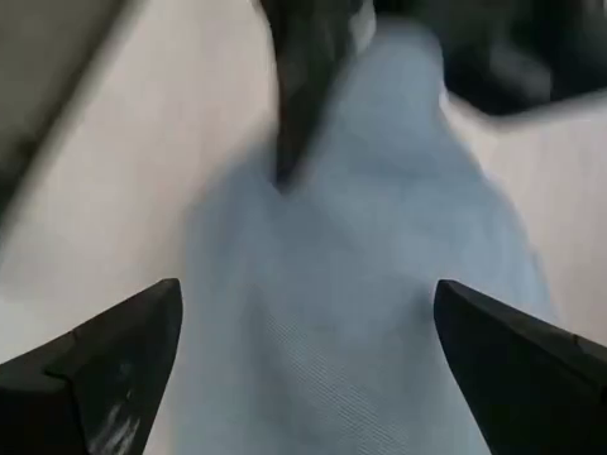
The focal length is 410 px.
Which one is more distant from the lens: point (x=282, y=181) or point (x=543, y=177)?
(a) point (x=543, y=177)
(b) point (x=282, y=181)
(a)
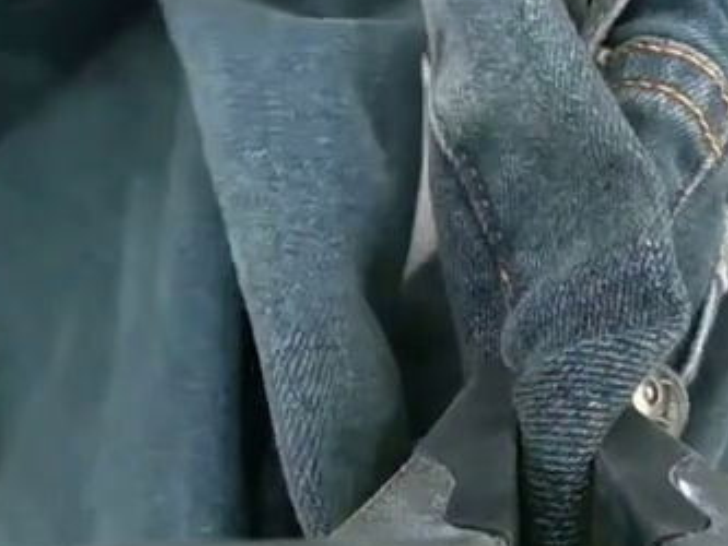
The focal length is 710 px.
Which one is more distant from the lens: point (x=608, y=455) or point (x=628, y=27)?
(a) point (x=608, y=455)
(b) point (x=628, y=27)
(b)
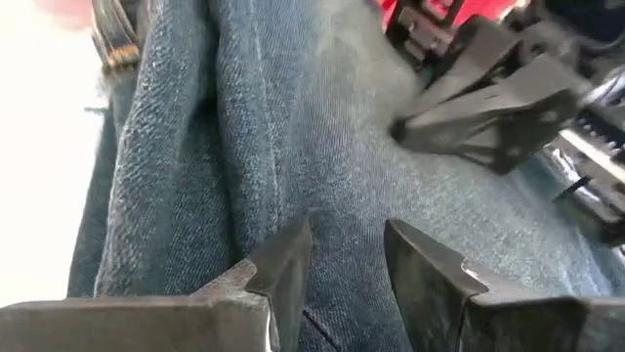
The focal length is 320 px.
Which one is more distant from the lens: point (x=337, y=262) or point (x=298, y=233)?
(a) point (x=298, y=233)
(b) point (x=337, y=262)
(b)
